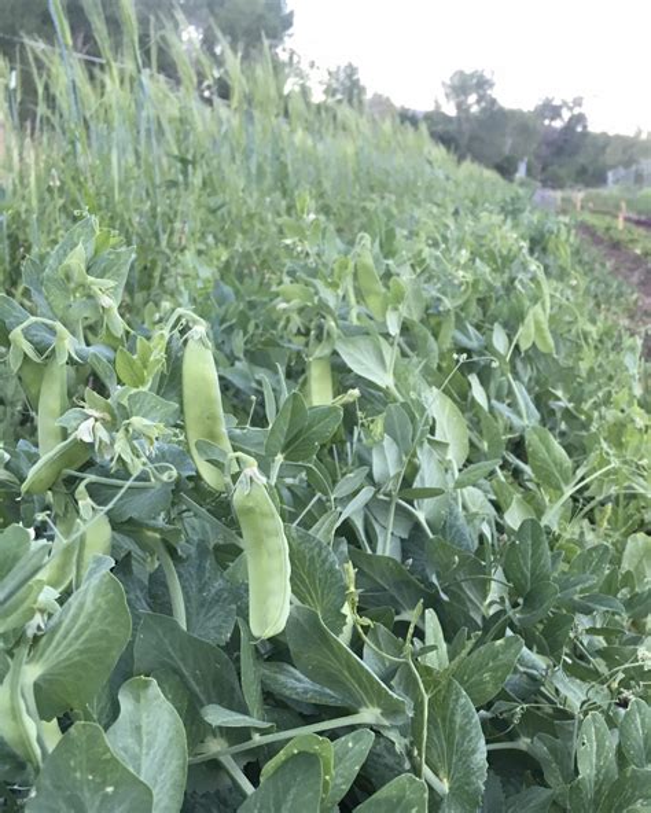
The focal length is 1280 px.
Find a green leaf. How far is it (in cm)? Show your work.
Position in the image: (80, 646)
Endpoints: (43, 716), (117, 580)
Apparent size = sqrt((117 - 43)^2 + (716 - 580)^2) = 155 px
Actual size ≈ 6.3 cm
Distance = focal length * actual size / apparent size = 1280 * 6.3 / 155 = 52.0 cm
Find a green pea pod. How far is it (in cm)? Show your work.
Position in the image: (263, 555)
Endpoints: (252, 466), (273, 635)
Apparent size = sqrt((273 - 252)^2 + (635 - 466)^2) = 170 px
Actual size ≈ 8.1 cm
Distance = focal length * actual size / apparent size = 1280 * 8.1 / 170 = 61.0 cm
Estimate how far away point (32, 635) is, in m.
0.52
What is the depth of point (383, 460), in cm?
83.2
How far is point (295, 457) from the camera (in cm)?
70.5
